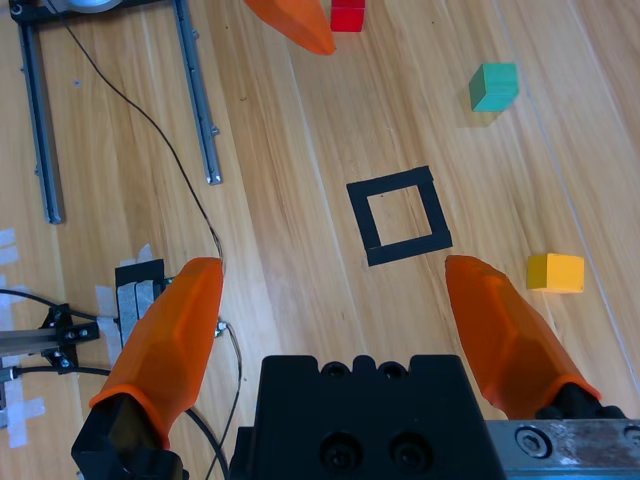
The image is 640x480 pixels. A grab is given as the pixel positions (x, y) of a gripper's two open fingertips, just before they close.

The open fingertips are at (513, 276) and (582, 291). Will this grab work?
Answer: Yes

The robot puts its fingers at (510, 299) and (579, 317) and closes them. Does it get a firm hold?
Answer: No

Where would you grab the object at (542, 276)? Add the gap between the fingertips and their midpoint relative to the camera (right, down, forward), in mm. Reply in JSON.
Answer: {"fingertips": [[541, 242], [543, 307]], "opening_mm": 74, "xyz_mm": [254, 30, 443]}

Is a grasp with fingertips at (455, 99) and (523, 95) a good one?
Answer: Yes

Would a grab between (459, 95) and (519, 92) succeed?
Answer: Yes

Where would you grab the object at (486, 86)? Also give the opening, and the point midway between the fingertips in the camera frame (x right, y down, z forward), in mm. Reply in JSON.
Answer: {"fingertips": [[476, 65], [505, 120]], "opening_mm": 80, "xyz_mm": [211, -192, 480]}

